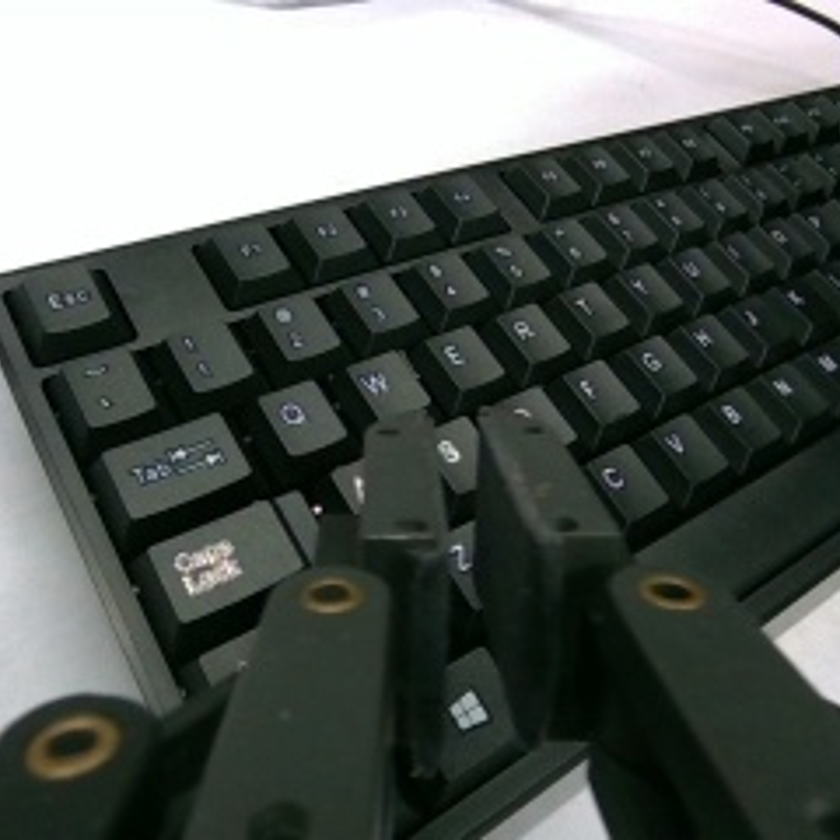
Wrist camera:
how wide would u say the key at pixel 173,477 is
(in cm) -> 1.7 cm wide.
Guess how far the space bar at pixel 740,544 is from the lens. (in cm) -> It's roughly 14.9 cm from the lens.
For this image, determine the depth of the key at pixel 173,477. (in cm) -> It's about 12.8 cm away.
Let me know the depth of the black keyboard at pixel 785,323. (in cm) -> I'd say 18.8 cm.
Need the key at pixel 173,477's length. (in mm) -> It's 25 mm long.
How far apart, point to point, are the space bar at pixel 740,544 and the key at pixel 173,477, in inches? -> Looks like 4.3 in.
